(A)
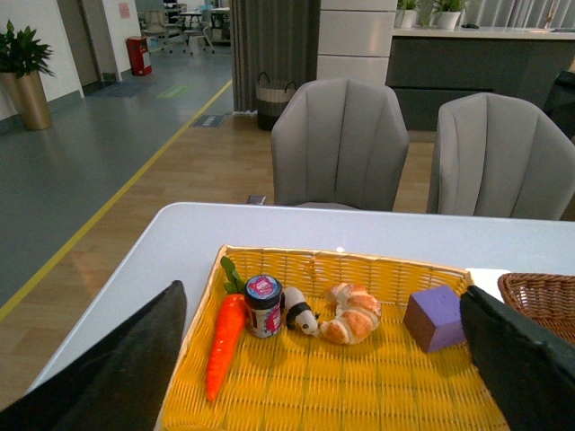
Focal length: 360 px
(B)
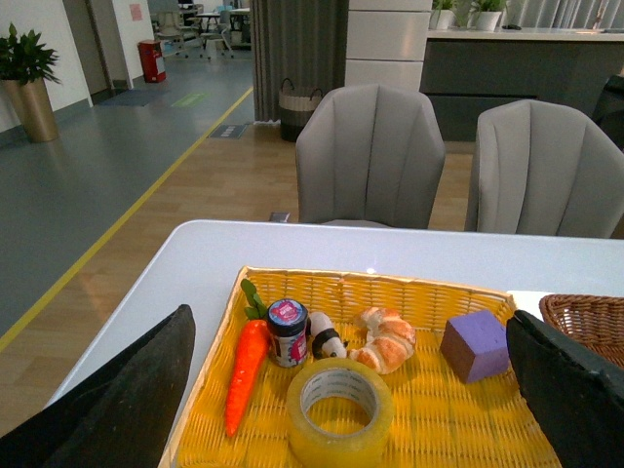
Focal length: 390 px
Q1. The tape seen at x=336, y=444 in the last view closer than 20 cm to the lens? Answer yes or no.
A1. No

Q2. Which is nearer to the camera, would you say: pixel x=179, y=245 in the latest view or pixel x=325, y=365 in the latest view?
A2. Pixel x=325, y=365 in the latest view is nearer the lens.

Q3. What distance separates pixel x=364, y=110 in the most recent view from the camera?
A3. Looks like 107.5 cm.

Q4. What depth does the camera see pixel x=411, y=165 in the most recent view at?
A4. Depth: 107.2 cm.

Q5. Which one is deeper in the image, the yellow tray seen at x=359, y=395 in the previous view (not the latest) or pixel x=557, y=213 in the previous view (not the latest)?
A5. That's pixel x=557, y=213 in the previous view (not the latest).

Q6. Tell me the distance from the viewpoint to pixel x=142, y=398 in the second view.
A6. 7.5 cm from the camera.

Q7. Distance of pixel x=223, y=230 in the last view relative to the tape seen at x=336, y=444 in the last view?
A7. Approximately 54.1 cm.

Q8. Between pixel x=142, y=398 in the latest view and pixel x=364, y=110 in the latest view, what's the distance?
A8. Straight line: 108.7 cm.

